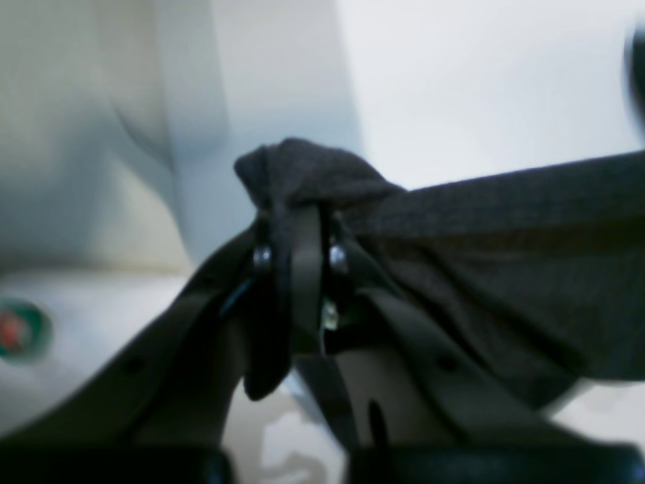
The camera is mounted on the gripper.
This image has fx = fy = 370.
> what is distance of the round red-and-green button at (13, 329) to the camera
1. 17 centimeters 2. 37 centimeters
2
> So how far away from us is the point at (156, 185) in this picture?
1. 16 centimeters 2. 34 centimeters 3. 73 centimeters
2
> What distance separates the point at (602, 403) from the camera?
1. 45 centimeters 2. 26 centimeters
2
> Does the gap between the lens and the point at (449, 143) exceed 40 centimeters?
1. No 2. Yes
1
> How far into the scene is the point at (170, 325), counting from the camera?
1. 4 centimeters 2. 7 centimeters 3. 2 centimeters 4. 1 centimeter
2
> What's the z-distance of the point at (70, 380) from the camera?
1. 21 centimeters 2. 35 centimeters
2
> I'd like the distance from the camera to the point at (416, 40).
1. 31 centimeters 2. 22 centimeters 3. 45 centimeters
1
